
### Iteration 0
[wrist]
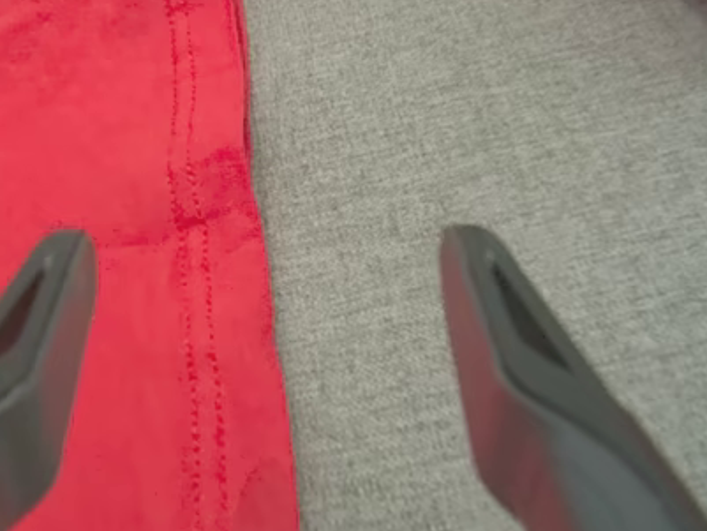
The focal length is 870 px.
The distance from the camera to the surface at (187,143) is 19 centimetres.

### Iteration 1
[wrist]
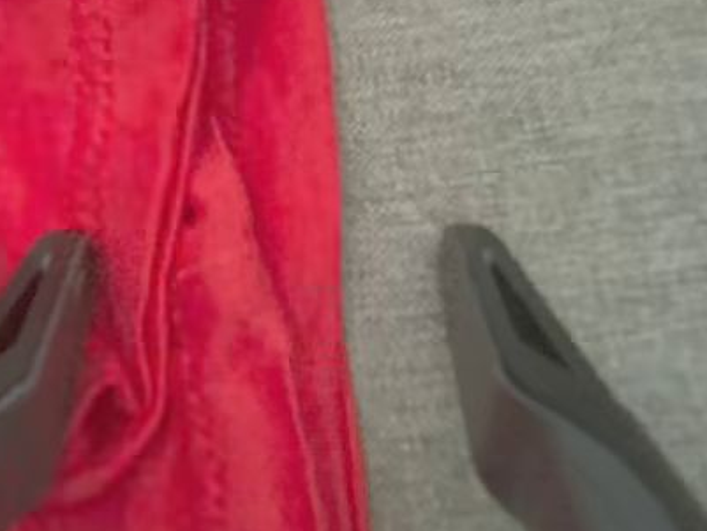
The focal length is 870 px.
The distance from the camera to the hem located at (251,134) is 11 centimetres.

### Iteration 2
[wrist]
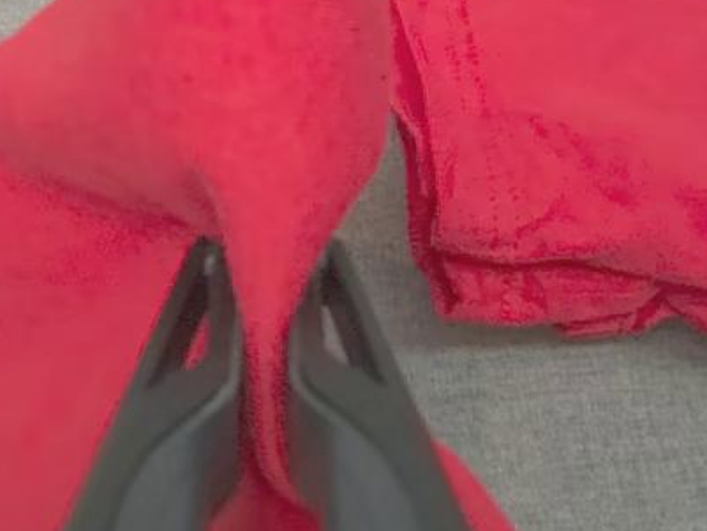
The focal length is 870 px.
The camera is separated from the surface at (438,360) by 22 centimetres.
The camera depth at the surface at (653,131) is 19 centimetres.

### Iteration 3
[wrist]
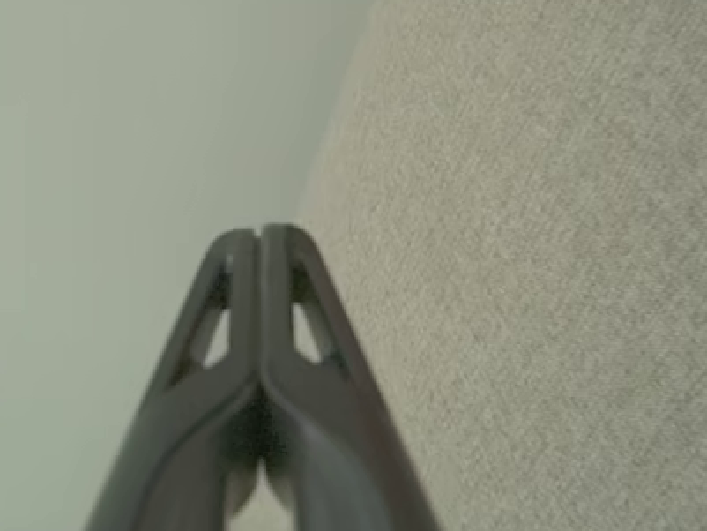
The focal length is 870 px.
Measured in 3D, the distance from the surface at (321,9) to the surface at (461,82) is 44 centimetres.
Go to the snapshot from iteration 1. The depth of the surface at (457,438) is 10 centimetres.
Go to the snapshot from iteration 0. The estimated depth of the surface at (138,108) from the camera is 20 centimetres.
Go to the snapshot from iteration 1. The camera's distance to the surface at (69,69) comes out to 10 centimetres.
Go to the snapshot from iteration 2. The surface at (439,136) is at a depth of 18 centimetres.
